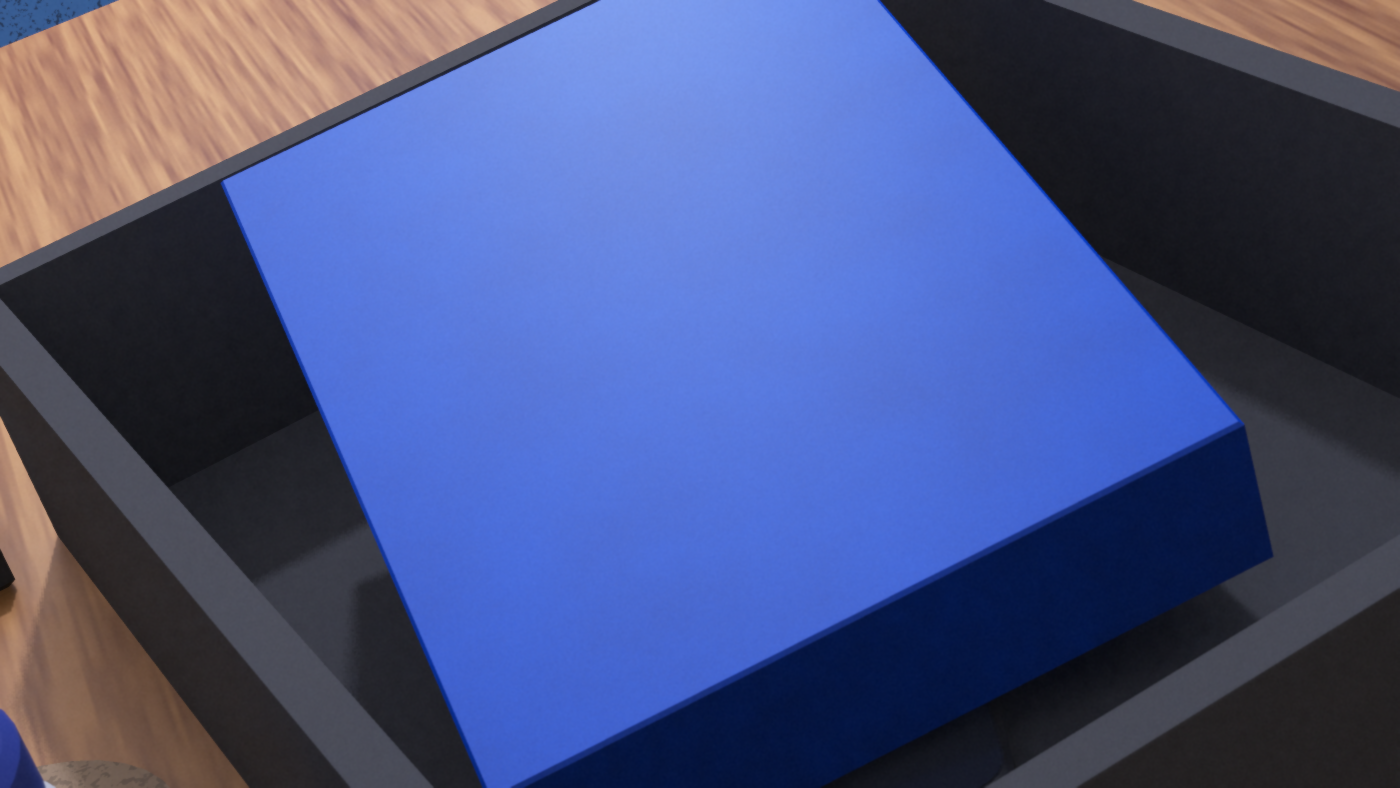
Pixel column 1236, row 178 appears at a camera distance of 62.6 centimetres.
From the look of it, pixel column 1053, row 592 is 52.5 centimetres from the camera.
The picture puts pixel column 965, row 747 at a depth of 53.6 centimetres.
In this image, the depth of pixel column 392, row 719 is roughly 61.5 centimetres.
The distance from the camera to pixel column 1320, row 59 comes out to 76.7 centimetres.
